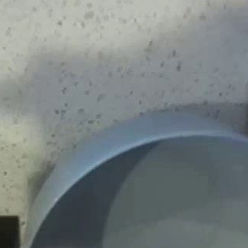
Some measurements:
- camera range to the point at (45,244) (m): 0.34
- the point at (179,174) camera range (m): 0.35
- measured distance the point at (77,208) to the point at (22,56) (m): 0.10
